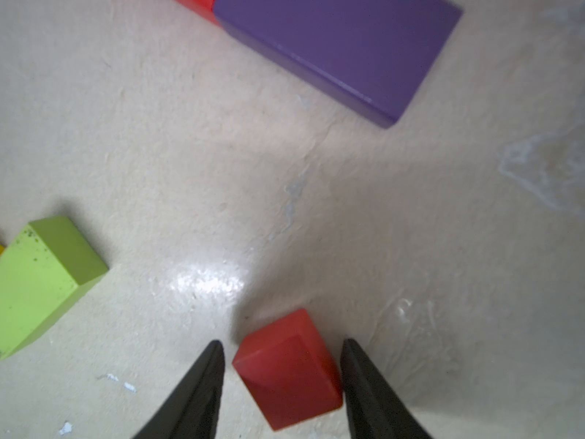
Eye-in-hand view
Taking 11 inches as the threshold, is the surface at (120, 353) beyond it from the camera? nope
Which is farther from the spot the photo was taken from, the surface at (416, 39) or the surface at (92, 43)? surface at (92, 43)
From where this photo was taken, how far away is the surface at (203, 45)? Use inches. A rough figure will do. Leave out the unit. 3
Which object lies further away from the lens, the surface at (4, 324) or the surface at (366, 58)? surface at (4, 324)
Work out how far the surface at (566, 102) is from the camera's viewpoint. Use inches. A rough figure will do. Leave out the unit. 3
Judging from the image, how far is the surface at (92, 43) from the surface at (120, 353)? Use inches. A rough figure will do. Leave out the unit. 5
